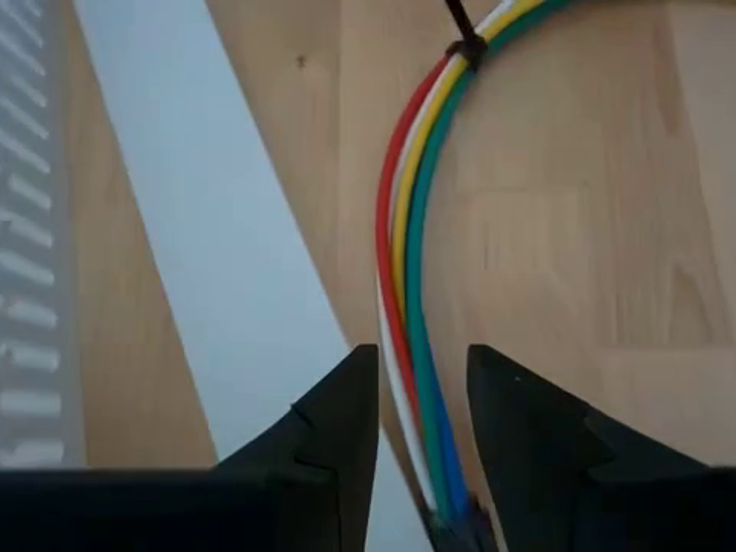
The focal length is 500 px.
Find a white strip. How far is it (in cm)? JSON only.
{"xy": [255, 321], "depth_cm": 17.0}
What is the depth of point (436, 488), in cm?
15.0
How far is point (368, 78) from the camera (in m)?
0.193
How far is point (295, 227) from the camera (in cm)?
17.8
